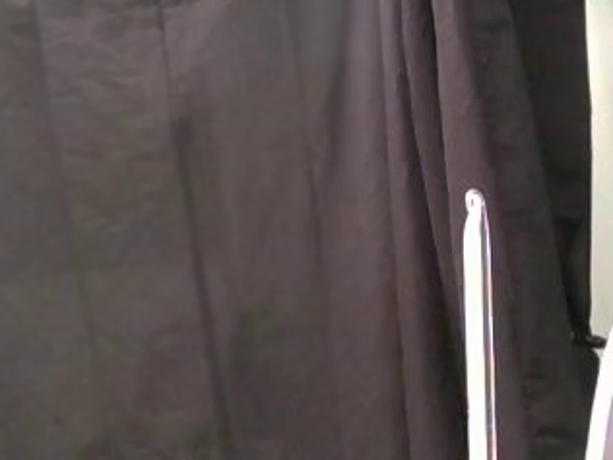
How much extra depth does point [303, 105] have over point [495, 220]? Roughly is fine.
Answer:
About 32 cm
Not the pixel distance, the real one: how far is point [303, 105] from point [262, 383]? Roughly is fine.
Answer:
About 42 cm
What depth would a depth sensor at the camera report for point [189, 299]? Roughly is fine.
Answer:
About 119 cm
